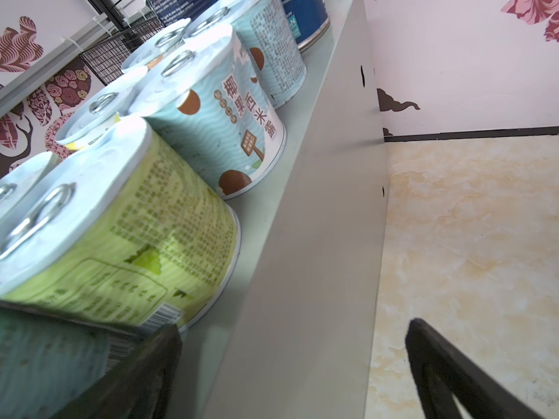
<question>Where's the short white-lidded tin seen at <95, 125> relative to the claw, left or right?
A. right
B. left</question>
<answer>B.</answer>
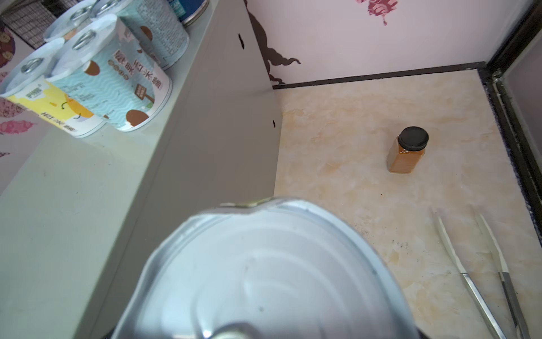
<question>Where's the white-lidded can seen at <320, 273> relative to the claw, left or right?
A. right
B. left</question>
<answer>A.</answer>
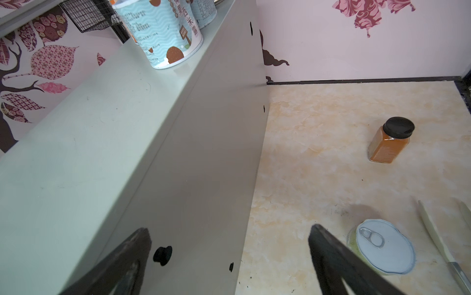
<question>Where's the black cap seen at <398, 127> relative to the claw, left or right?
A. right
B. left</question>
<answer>A.</answer>
